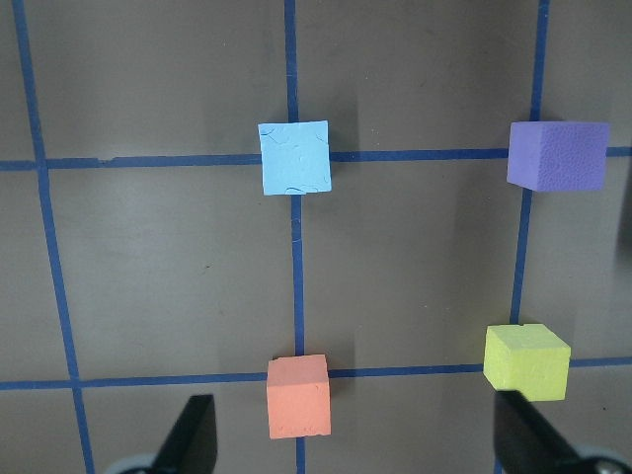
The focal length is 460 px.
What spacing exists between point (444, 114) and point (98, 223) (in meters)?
0.359

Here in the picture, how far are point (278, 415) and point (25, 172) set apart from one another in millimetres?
342

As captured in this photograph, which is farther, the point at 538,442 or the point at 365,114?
the point at 365,114

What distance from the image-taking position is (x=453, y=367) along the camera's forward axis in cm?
51.6

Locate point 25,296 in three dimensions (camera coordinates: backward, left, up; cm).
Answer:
(-47.4, 30.3, -6.2)

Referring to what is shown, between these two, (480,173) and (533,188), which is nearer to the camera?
(533,188)

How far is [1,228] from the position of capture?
0.456 m

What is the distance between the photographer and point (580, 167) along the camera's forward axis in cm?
40.3

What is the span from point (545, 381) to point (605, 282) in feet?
0.444

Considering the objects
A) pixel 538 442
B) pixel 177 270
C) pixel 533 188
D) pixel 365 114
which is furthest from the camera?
pixel 177 270

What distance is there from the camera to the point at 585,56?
0.439 m

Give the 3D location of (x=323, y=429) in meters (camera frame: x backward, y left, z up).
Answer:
(-0.458, -0.005, -0.192)

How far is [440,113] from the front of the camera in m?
0.447

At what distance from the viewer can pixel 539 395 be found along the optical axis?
1.507 feet

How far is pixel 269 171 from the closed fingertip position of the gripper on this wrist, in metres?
0.266

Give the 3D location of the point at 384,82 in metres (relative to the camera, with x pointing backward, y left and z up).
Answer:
(-0.438, -0.063, 0.147)

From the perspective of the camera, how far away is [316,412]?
1.484 feet

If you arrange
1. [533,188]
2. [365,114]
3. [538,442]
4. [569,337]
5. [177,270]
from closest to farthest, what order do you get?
[538,442] → [533,188] → [365,114] → [177,270] → [569,337]

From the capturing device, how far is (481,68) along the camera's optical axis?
0.438 m

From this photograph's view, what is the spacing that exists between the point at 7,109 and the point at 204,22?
203 mm

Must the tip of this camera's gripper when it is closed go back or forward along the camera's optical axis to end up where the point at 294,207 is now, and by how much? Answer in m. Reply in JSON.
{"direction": "forward", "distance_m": 0.304}

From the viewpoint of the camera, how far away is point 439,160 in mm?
458

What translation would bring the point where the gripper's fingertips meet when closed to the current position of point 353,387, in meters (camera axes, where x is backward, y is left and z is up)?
(-0.357, -0.028, -0.112)

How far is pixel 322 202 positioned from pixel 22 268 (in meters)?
0.313

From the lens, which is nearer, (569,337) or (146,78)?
(146,78)

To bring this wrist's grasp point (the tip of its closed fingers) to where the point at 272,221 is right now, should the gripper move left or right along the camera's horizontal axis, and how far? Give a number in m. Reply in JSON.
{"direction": "left", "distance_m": 0.058}

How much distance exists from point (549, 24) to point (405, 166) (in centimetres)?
18.7
